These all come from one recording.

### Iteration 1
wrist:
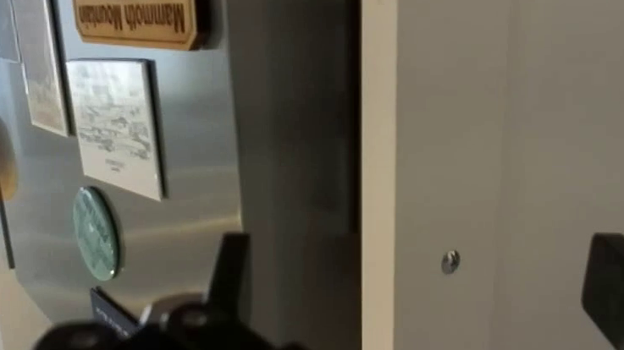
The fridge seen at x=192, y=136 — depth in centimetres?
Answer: Close to 26 centimetres.
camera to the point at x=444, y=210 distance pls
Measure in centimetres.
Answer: About 24 centimetres.
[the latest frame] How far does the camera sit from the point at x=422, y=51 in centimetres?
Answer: The point at x=422, y=51 sits about 21 centimetres away.
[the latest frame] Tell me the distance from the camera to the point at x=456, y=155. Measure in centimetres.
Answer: I'd estimate 23 centimetres.

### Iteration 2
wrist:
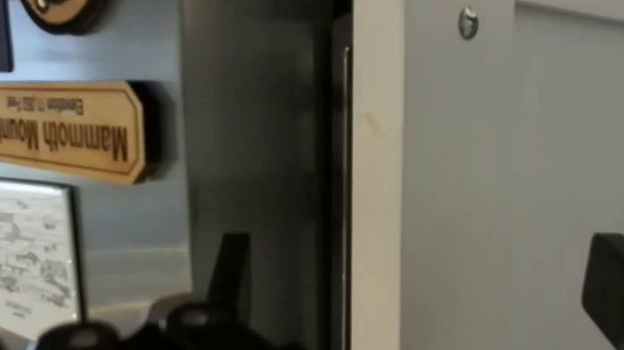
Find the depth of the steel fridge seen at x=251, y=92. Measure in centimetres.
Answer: The depth is 20 centimetres.
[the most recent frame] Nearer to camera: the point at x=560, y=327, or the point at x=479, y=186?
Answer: The point at x=479, y=186 is closer to the camera.
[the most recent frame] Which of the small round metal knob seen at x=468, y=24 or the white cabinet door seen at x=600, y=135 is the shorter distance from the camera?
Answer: The nearer one is the small round metal knob.
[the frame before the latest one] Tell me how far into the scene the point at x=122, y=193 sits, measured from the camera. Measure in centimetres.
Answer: Somewhere near 33 centimetres.
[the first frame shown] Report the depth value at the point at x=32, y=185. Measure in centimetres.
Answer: Roughly 48 centimetres from the viewpoint.
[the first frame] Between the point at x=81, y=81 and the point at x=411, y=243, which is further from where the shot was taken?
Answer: The point at x=81, y=81, by depth.
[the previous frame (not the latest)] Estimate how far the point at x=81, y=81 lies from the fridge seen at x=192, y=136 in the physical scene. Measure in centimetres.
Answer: Looks like 11 centimetres.
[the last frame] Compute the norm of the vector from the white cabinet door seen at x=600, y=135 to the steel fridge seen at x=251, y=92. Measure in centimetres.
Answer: About 16 centimetres apart.
